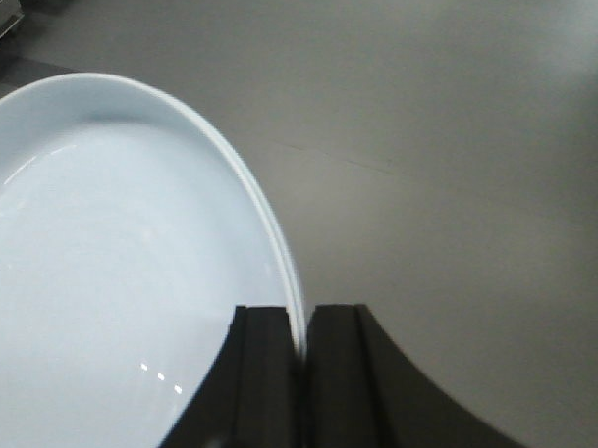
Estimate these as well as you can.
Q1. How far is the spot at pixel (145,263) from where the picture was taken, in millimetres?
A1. Approx. 169 millimetres.

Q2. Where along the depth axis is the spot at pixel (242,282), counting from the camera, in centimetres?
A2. Approx. 15.5 centimetres.

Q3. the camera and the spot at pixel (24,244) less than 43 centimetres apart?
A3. Yes.

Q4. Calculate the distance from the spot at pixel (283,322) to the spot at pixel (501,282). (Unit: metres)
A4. Approx. 1.266 metres.

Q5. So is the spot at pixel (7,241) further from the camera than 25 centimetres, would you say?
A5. No.

